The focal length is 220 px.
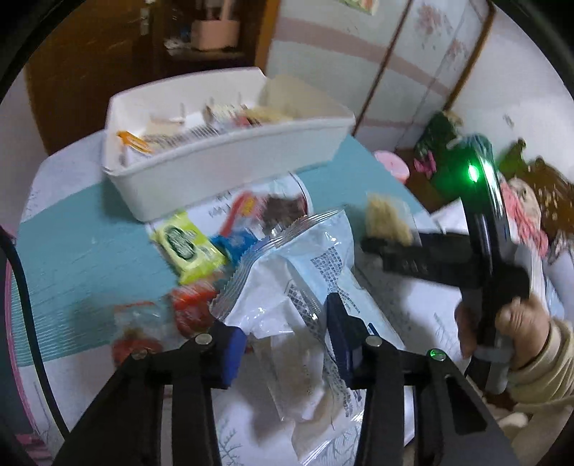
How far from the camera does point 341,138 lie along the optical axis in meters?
0.28

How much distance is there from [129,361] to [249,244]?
15.0cm

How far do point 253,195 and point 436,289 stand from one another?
0.879 feet

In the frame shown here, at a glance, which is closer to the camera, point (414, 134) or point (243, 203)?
point (243, 203)

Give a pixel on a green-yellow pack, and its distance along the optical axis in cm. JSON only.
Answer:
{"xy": [186, 247], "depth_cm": 18.9}

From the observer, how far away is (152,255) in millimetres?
195

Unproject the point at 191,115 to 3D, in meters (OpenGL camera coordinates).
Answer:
(-0.175, 0.239, -0.338)

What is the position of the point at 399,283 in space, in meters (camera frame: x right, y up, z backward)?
(0.137, -0.048, -0.236)

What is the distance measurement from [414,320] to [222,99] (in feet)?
1.56

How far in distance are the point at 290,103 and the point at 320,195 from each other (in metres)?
0.21

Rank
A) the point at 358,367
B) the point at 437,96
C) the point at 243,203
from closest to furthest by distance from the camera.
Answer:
the point at 358,367 < the point at 243,203 < the point at 437,96

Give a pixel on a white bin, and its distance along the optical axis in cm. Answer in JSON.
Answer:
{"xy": [229, 158], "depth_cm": 20.4}

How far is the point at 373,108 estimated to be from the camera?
3.908 feet

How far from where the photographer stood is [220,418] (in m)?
0.13

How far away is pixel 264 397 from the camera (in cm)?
14.9

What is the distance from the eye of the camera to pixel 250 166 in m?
0.23

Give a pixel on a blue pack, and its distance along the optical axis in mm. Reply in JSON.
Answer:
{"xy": [233, 243], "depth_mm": 201}

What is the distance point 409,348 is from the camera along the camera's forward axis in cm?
19.3

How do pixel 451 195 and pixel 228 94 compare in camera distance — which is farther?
pixel 451 195

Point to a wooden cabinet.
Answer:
[89,71]

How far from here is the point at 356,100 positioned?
1.08 metres
